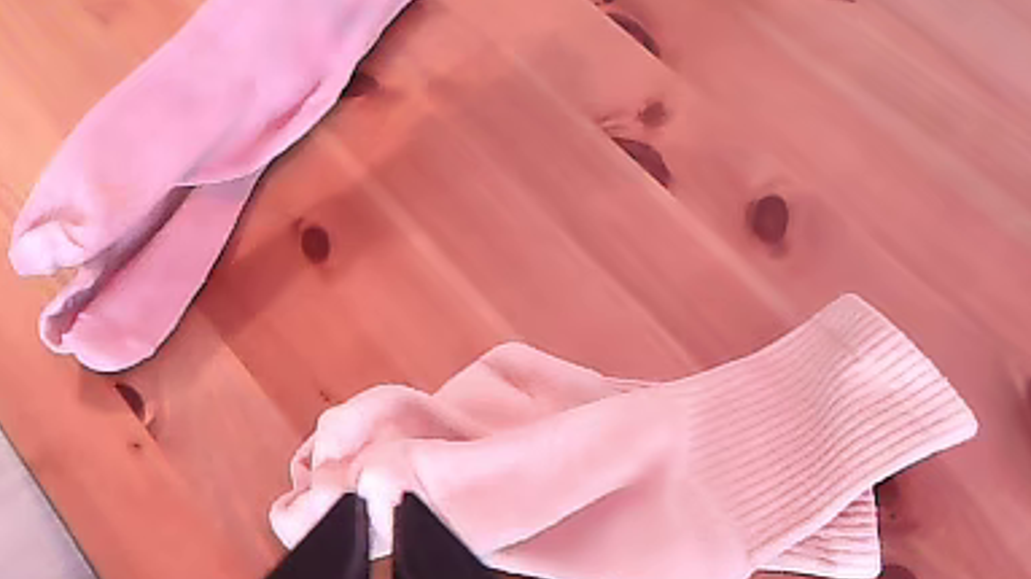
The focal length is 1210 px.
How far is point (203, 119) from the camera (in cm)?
47.5
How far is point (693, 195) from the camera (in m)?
0.501
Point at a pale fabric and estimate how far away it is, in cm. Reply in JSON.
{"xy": [130, 216], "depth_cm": 45.6}
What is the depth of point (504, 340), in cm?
46.9
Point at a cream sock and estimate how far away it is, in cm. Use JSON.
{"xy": [639, 491], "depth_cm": 40.5}
